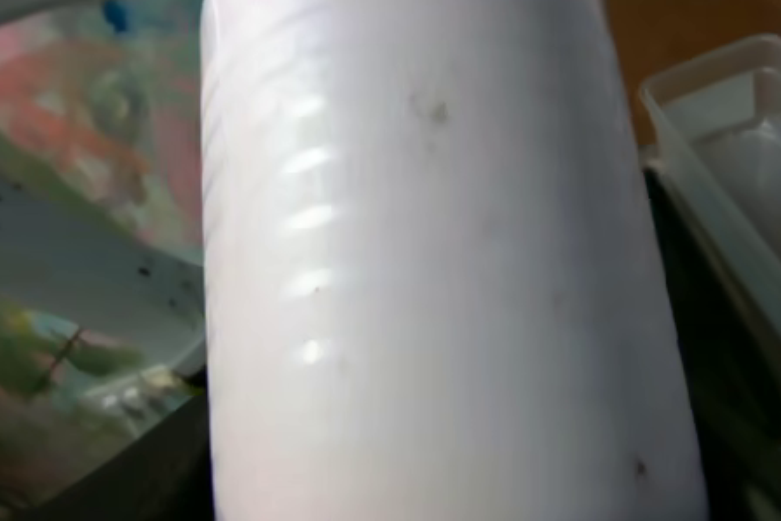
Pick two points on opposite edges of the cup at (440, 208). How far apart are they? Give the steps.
Actual size ≈ 6.6 cm
Edges: (205, 216), (647, 202)
Apparent size = √((647 - 205)² + (216 - 202)²) = 442 px
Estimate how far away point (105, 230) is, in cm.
37.9
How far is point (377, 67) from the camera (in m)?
0.072
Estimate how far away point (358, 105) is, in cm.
7.1
